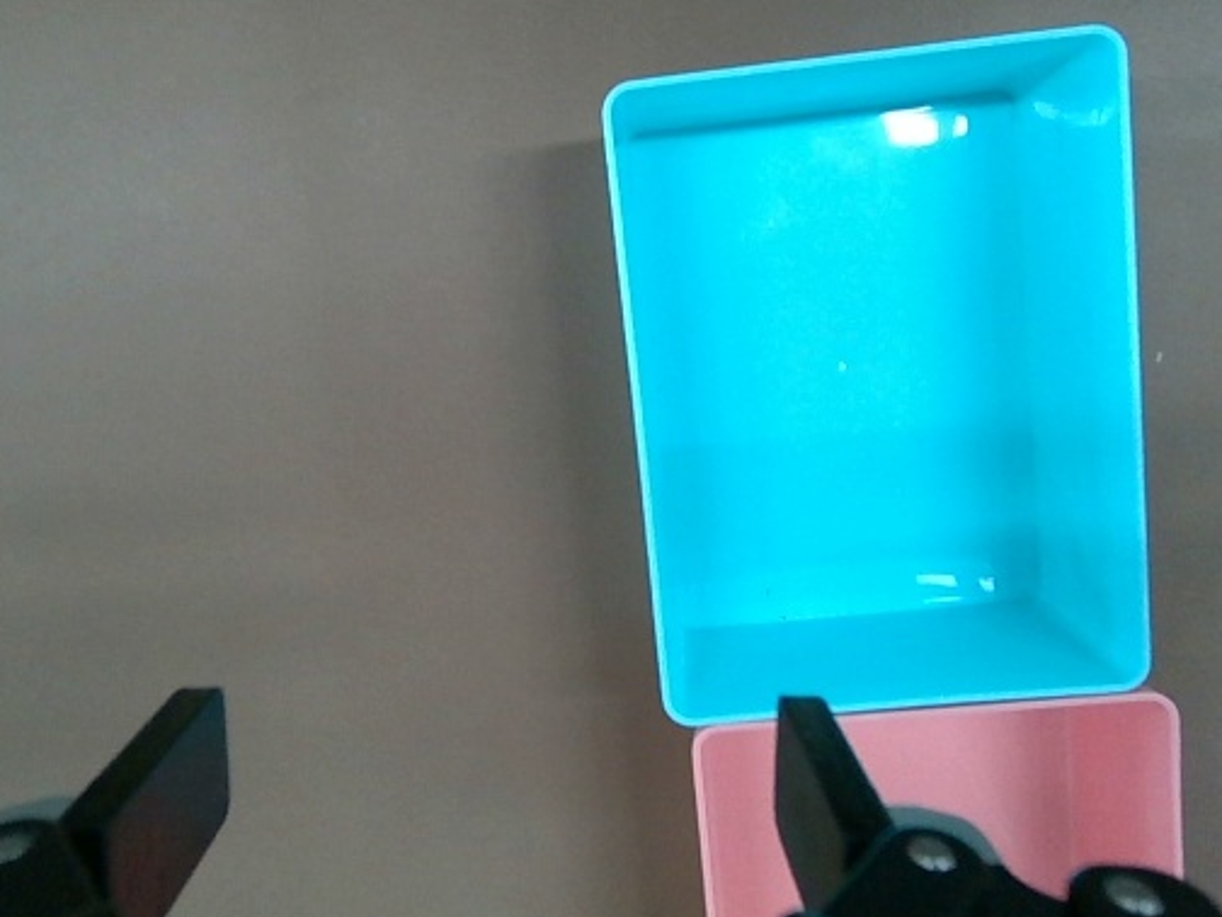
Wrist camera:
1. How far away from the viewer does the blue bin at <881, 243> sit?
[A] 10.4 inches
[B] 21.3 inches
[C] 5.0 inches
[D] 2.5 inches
B
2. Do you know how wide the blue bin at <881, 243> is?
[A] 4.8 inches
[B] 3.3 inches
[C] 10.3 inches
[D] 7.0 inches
C
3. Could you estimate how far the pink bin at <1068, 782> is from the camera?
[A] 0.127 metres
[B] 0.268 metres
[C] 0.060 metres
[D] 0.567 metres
D
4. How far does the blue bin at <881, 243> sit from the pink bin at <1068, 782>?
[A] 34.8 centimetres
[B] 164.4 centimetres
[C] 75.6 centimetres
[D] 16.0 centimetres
A
